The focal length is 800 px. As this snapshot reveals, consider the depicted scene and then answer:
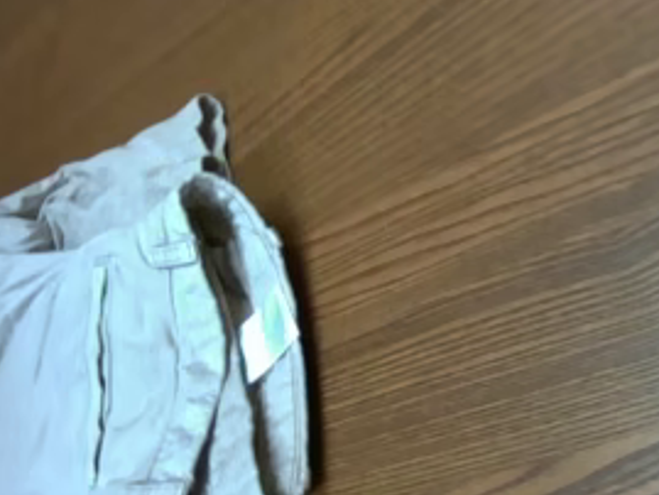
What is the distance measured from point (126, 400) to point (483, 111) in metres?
0.283

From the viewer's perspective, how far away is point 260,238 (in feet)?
1.561

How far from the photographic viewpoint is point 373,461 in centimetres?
40.1

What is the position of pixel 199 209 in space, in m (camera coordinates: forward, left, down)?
(0.495, 0.075, -0.022)

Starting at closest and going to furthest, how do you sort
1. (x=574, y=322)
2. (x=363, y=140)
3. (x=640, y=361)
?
(x=640, y=361) → (x=574, y=322) → (x=363, y=140)

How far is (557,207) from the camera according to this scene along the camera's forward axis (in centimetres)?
36.7

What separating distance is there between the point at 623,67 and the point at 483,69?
0.081 metres

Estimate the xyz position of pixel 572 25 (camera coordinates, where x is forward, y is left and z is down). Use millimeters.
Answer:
(390, -122, -112)

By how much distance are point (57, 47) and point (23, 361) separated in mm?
318

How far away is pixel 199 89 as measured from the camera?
597mm

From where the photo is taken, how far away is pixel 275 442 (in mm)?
426

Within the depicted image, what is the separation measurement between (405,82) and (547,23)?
0.299 ft

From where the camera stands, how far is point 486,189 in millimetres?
399

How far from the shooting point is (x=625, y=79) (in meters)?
0.361

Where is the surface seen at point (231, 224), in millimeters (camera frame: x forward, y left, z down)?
(493, 56, -14)

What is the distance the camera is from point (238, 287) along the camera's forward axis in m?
0.480

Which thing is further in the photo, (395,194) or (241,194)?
(241,194)

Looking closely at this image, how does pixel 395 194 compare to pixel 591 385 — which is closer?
pixel 591 385

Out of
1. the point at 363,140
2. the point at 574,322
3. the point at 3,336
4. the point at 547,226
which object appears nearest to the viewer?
the point at 574,322

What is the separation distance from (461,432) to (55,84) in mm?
537

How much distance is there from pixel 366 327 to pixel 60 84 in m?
0.447

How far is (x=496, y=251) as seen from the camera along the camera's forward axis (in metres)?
0.385

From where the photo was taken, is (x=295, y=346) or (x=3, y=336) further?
(x=3, y=336)
